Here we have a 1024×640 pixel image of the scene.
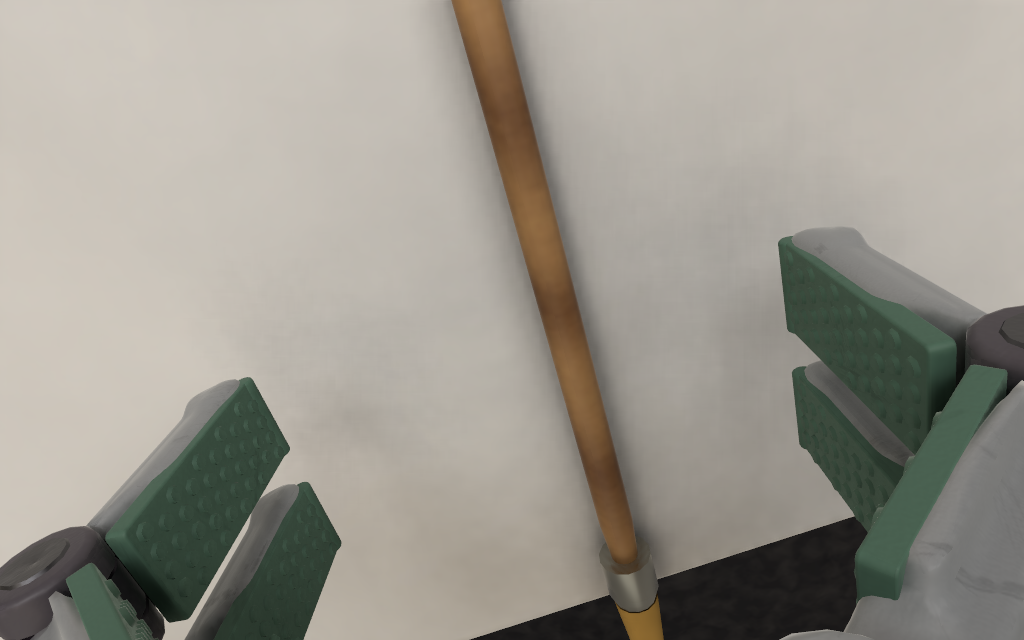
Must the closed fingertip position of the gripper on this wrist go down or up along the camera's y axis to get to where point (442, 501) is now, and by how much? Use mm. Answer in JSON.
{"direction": "down", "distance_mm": 37}

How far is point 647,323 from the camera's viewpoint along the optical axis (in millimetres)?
161

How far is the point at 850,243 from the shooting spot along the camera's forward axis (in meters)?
0.106

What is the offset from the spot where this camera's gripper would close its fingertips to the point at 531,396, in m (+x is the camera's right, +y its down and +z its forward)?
(0.001, 0.002, 0.038)

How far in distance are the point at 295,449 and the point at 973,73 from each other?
0.648 feet

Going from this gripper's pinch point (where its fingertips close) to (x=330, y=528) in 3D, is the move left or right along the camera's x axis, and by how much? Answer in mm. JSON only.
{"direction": "left", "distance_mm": 48}

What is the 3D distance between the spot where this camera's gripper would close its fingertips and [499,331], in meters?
0.034

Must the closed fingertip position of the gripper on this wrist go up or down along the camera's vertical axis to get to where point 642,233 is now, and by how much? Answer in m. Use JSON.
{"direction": "up", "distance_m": 0.041}

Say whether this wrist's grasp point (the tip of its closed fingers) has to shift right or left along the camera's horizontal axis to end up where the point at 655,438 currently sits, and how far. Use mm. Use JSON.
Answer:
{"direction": "right", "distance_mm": 38}

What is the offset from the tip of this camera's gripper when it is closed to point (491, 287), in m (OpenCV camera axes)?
(-0.010, -0.028, 0.024)

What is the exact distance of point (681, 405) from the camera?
0.172 metres

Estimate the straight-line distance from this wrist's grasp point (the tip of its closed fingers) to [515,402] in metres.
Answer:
0.039

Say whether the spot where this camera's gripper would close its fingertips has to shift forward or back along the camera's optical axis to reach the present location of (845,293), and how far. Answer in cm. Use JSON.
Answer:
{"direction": "back", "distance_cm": 4.0}

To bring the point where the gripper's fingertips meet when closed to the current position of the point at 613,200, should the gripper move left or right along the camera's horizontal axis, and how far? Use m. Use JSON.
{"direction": "right", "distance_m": 0.020}

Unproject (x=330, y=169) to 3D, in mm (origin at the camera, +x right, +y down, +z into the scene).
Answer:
(-44, -36, 146)

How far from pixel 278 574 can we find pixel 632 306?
0.103 m

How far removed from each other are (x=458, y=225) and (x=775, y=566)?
1.461 meters

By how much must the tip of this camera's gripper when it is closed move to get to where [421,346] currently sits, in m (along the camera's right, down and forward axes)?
(-0.029, -0.013, 0.032)

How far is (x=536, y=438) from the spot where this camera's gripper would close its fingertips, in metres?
0.047

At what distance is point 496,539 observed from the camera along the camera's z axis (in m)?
0.197
